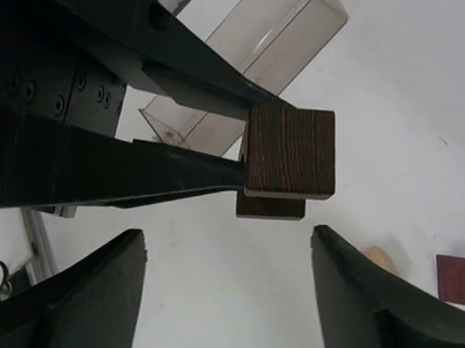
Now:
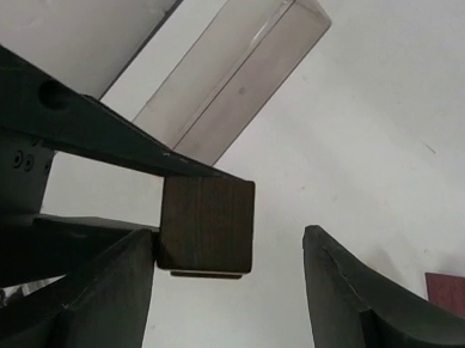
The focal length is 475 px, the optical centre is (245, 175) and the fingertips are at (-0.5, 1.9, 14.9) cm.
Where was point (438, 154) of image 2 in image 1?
[450, 146]
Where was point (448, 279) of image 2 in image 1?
[459, 261]
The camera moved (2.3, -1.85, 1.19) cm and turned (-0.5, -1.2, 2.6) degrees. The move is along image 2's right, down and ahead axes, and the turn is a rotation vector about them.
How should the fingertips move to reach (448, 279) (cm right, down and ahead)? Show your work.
Match in image 1: (459, 261)
Lens distortion: small
Corrected for the turn = (459, 261) rotated by (0.5, 1.2, -2.6) degrees = (474, 247)
Parallax in y = 247 − 279 = -32 px
Pixels from centre = 247 − 175 = 72 px
Depth = (focal length × move down − pixels from centre × move ahead) / parallax = (475 × (-1.85) − 72 × 1.19) / (-32) = (-878.75 − 85.68) / (-32) = -964.43 / (-32) = 30.1 cm
Right of the camera ≈ 13.1 cm
Down from the camera ≈ 6.7 cm
From the fingertips = (right, down, depth) − fingertips = (13.1, 6.7, 30.1) − (-0.5, 1.9, 14.9) = (13.6, 4.8, 15.2) cm
Between the fingers? no
